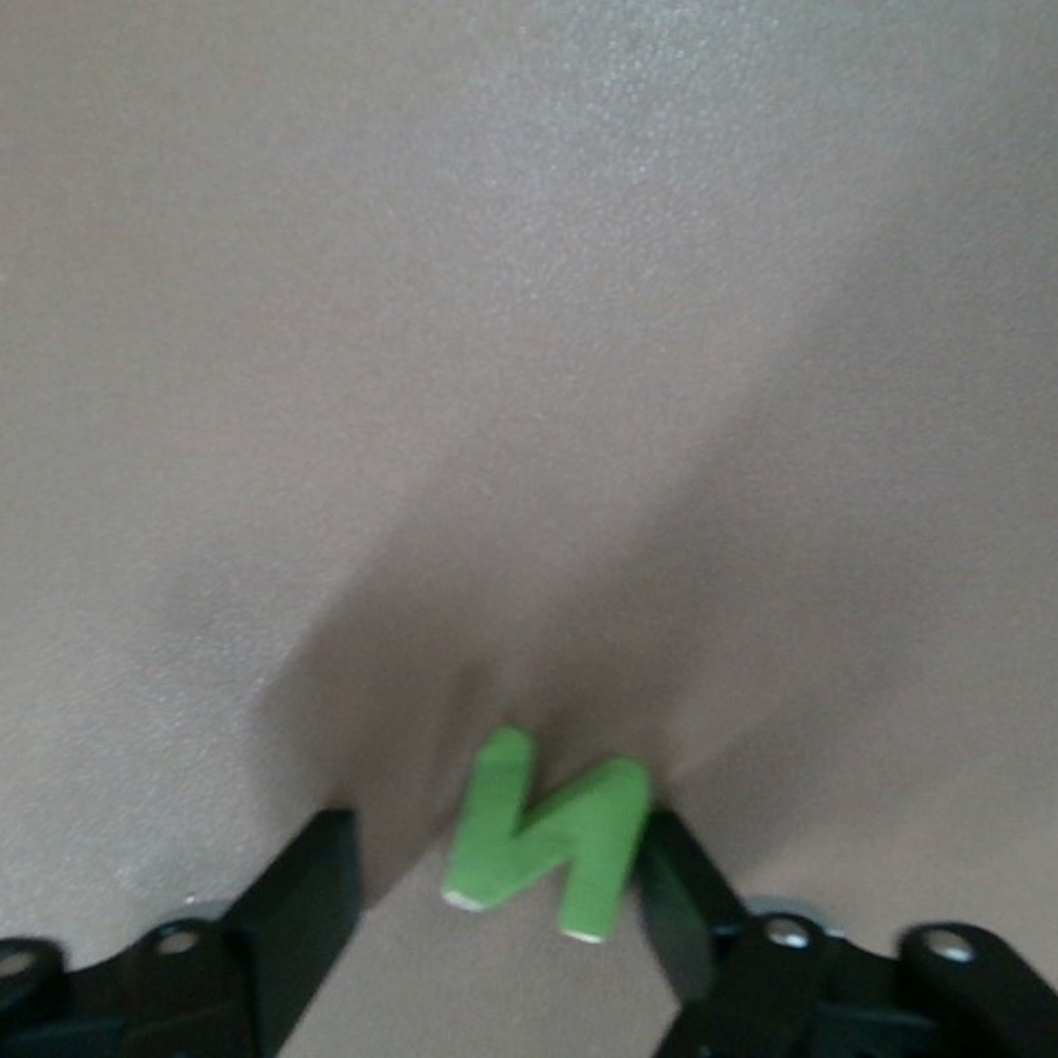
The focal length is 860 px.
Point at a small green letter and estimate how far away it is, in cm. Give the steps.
Position in the image: (585, 827)
Edges: (464, 811), (634, 857)
Span in the image = sqrt((634 - 464)^2 + (857 - 811)^2) = 176 px
Actual span: about 3.0 cm
Distance from the camera = focal length * actual span / span in the image = 860 * 3.0 / 176 = 14.7 cm
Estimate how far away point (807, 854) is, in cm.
15.0
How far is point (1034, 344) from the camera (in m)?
0.135
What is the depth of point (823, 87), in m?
0.130
